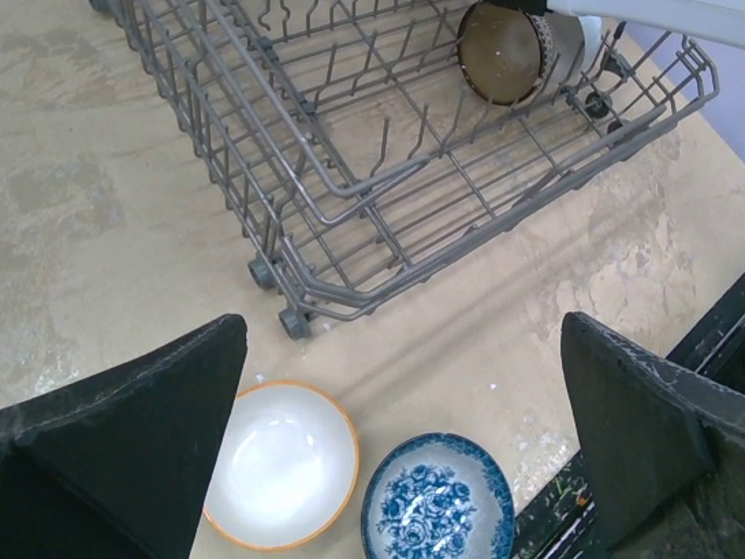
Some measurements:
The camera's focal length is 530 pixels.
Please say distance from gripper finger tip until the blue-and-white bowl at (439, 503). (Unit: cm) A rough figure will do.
35 cm, roughly.
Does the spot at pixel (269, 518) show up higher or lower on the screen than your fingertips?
In the photo, the spot at pixel (269, 518) appears lower than the fingertips.
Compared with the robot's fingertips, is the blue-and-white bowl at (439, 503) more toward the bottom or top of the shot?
The blue-and-white bowl at (439, 503) is closer to the bottom edge than the robot's fingertips.
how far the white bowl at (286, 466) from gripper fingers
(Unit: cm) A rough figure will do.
Looks like 32 cm.
